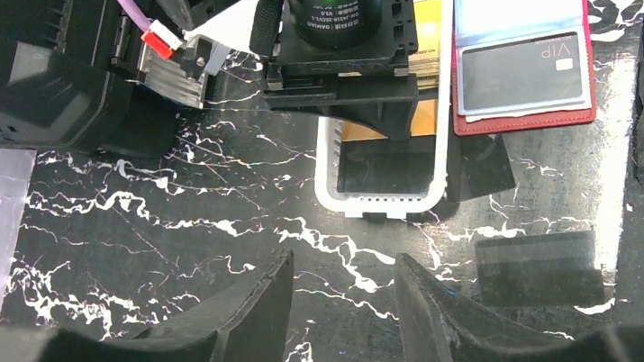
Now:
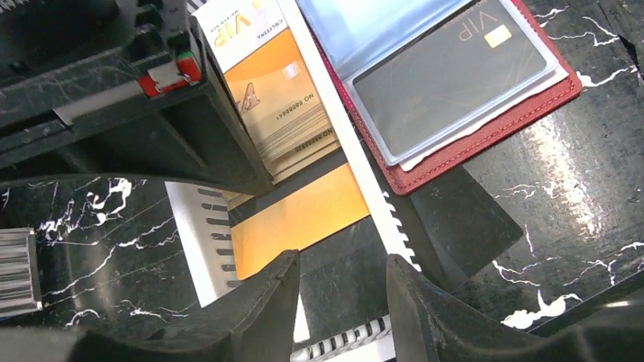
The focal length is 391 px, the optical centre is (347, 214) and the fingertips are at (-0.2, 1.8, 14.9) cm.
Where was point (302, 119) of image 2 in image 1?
[422, 61]
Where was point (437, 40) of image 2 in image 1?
[527, 49]
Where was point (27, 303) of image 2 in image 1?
[194, 101]
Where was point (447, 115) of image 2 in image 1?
[508, 99]
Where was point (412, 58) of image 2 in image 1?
[507, 53]
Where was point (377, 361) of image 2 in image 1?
[403, 212]
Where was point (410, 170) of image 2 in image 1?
[470, 122]
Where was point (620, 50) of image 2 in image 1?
[633, 106]
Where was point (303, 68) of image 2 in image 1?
[437, 30]
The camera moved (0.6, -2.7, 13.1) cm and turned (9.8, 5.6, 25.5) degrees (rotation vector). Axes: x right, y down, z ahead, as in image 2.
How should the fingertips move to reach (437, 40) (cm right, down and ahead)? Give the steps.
Match in image 1: (527, 49)
Lens distortion: small, but the parallax is too slight for a reliable depth
Depth by eye ≈ 20.6 cm
Right of the camera = (x - centre x) · depth / focal length = (437 - 347) · 20.6 / 391 = 4.7 cm
Down from the camera = (y - centre y) · depth / focal length = (40 - 214) · 20.6 / 391 = -9.2 cm
From the fingertips = (right, down, depth) - fingertips = (4.7, -9.2, 20.6) - (-0.2, 1.8, 14.9) = (4.9, -11.0, 5.7) cm
Would closing now pinch that exact spot? no
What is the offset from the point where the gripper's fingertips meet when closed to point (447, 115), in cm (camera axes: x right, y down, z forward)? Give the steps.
Match in image 1: (508, 99)
Lens distortion: small
Without the rotation = (508, 99) rotated by (-9.8, -5.6, -25.5) degrees = (414, 124)
Parallax in x = 414 - 447 = -33 px
Pixels from centre = 414 - 347 = 67 px
Depth = (focal length · move right - pixels from centre · move ahead) / parallax = (391 · 0.6 - 67 · 13.1) / (-33) = (234.6 - 877.7) / (-33) = -643.1 / (-33) = 19.5 cm
Right of the camera = (x - centre x) · depth / focal length = (447 - 347) · 19.5 / 391 = 5.0 cm
Down from the camera = (y - centre y) · depth / focal length = (115 - 214) · 19.5 / 391 = -4.9 cm
From the fingertips = (right, down, depth) - fingertips = (5.0, -4.9, 19.5) - (-0.2, 1.8, 14.9) = (5.2, -6.7, 4.6) cm
Would closing now pinch that exact spot? no
